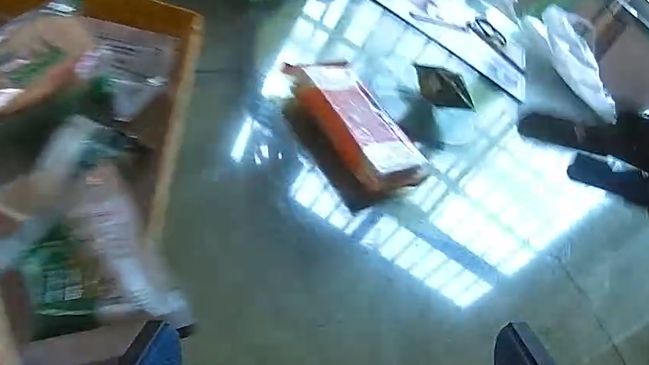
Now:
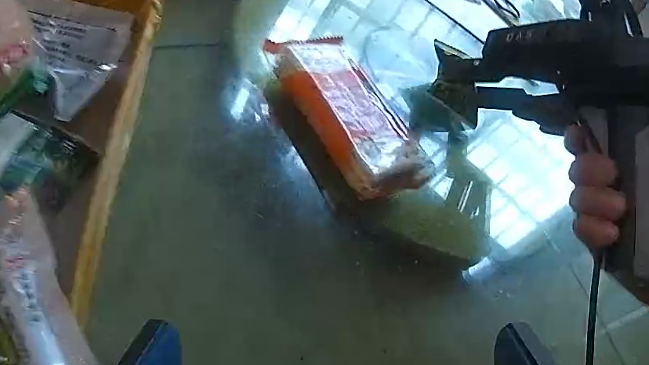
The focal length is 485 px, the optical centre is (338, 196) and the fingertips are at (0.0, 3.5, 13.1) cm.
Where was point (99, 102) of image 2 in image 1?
[154, 108]
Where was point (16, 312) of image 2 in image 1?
[104, 253]
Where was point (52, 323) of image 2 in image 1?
[138, 259]
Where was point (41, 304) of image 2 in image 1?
[128, 245]
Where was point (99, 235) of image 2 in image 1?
[166, 204]
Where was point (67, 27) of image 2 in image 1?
[119, 47]
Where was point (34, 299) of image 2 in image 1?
[121, 241]
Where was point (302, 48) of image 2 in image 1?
[314, 69]
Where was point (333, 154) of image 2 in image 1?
[344, 158]
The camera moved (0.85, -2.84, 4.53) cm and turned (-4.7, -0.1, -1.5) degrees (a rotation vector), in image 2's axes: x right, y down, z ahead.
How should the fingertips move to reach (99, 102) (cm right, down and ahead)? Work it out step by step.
Match in image 1: (154, 108)
Lens distortion: too large to triangulate
Estimated depth ≈ 20.0 cm
Right of the camera ≈ -11.0 cm
Down from the camera ≈ -4.3 cm
From the fingertips = (right, down, depth) - fingertips = (-11.0, -4.3, 20.0) - (0.0, 3.5, 13.1) = (-11.0, -7.8, 6.9) cm
Between the fingers? no
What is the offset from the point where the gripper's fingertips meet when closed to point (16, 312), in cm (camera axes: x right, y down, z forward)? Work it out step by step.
Match in image 1: (104, 253)
Lens distortion: too large to triangulate
Estimated depth ≈ 12.0 cm
Right of the camera ≈ -9.8 cm
Down from the camera ≈ 3.5 cm
From the fingertips = (right, down, depth) - fingertips = (-9.8, 3.5, 12.0) - (0.0, 3.5, 13.1) = (-9.8, 0.0, -1.1) cm
Between the fingers? no
